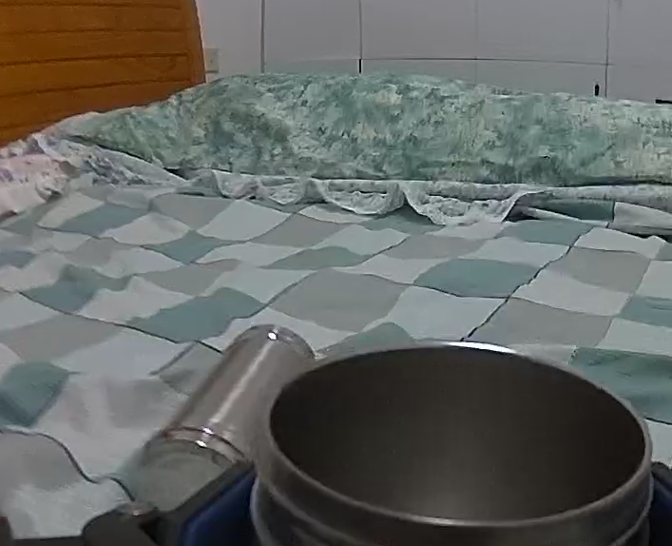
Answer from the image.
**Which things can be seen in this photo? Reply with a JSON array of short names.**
["open metal container", "shiny metal cylinder", "checked bed cover", "mottled green fabric item", "wooden panel", "pale wall", "gripper parts"]

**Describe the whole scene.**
The view looks across a bed with a green, grey and white checked cover, with a mottled green fabric item lying along the far side. In the foreground, an open metal container sits between dark and blue gripper parts, and a shiny metal cylinder lies on the bed beside it. Behind the bed are a wooden panel on the left and a pale wall.

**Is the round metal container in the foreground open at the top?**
Yes, its top is open and you can see inside it.

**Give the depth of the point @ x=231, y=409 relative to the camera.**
34.9 centimeters

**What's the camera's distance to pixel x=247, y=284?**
69.9 centimeters

